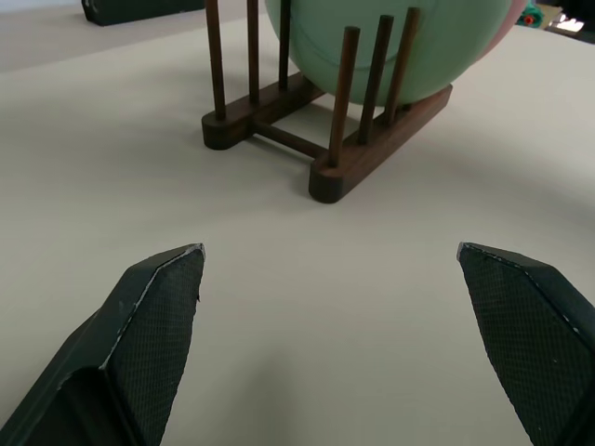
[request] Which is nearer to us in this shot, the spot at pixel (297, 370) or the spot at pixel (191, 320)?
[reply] the spot at pixel (191, 320)
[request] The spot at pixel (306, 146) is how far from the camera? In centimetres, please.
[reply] about 25.5 cm
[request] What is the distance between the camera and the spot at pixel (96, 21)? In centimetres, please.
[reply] about 48.3 cm
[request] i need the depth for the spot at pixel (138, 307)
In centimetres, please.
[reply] about 6.5 cm
